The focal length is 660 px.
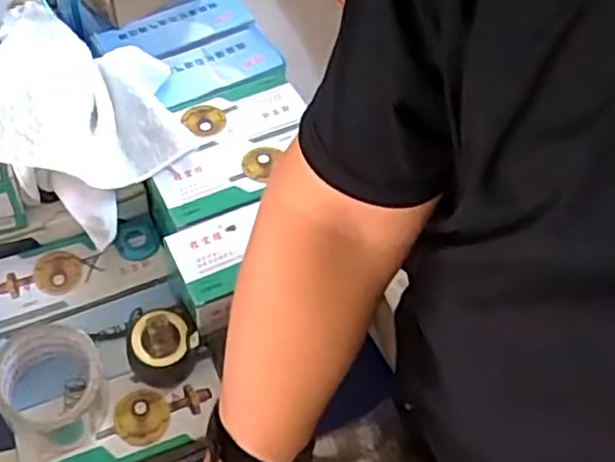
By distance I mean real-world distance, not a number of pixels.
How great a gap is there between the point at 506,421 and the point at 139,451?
0.301 m

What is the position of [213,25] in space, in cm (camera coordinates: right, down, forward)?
(-11.2, -24.5, 76.5)

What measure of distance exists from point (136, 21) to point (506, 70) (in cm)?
56.4

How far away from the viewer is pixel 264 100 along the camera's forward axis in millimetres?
702

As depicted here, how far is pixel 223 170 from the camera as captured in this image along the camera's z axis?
63.7cm

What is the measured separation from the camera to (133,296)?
634 mm

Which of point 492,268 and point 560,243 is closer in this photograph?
point 560,243

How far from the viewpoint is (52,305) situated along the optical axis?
0.617m

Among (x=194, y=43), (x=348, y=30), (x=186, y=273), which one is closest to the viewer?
(x=348, y=30)

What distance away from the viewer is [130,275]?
64.5 centimetres

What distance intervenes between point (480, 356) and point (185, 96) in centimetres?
41.5

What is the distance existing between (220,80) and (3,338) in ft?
1.140

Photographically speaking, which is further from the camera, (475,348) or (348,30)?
(475,348)

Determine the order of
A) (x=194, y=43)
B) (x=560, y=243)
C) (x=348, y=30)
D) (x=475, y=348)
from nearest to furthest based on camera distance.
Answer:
(x=560, y=243)
(x=348, y=30)
(x=475, y=348)
(x=194, y=43)

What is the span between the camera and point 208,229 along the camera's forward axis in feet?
1.945

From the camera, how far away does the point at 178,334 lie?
0.573 metres

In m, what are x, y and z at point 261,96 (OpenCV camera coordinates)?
(-0.050, -0.145, 0.704)

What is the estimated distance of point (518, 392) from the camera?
1.247 feet

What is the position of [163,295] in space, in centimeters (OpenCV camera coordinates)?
(-14.0, 6.1, 64.0)

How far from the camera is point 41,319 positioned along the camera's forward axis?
61.1cm

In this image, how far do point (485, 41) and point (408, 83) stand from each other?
0.043m

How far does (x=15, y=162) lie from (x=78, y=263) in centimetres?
14.3

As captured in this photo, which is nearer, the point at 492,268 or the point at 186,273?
the point at 492,268
